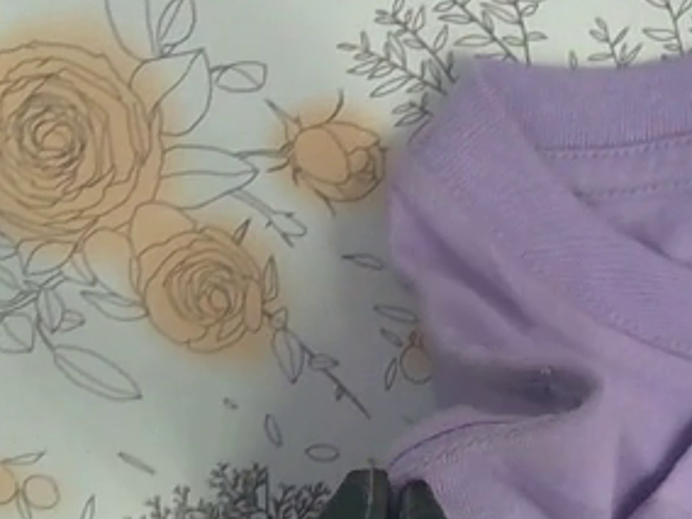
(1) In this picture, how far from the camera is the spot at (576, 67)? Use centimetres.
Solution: About 19.5 centimetres.
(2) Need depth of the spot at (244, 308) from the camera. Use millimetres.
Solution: About 206 millimetres.
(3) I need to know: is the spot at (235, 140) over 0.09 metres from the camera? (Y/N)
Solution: Y.
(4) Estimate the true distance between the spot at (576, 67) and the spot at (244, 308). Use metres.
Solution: About 0.084 metres.
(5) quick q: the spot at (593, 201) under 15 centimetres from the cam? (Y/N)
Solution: N.
